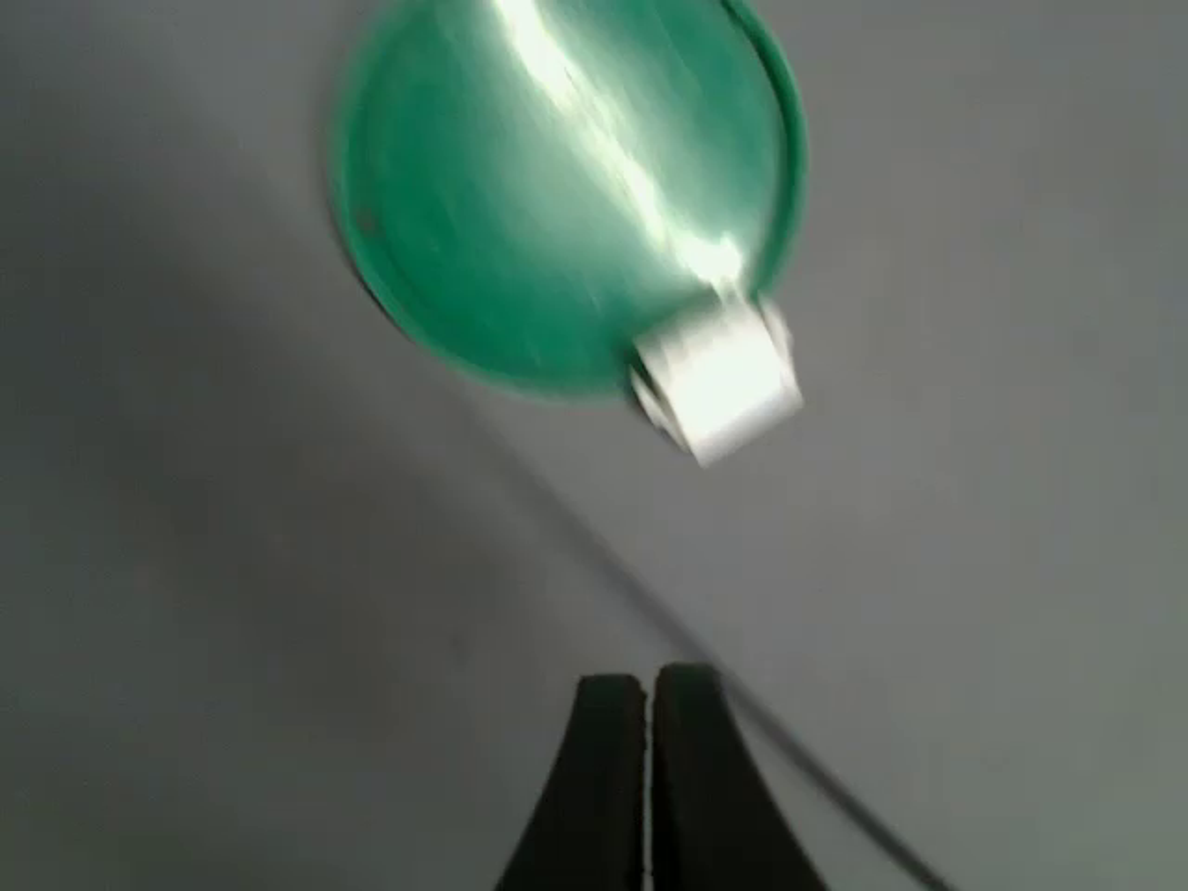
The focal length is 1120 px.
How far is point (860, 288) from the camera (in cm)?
23.0
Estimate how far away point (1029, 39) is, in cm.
22.4
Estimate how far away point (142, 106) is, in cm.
20.0
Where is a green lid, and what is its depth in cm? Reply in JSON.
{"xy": [559, 171], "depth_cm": 21.1}
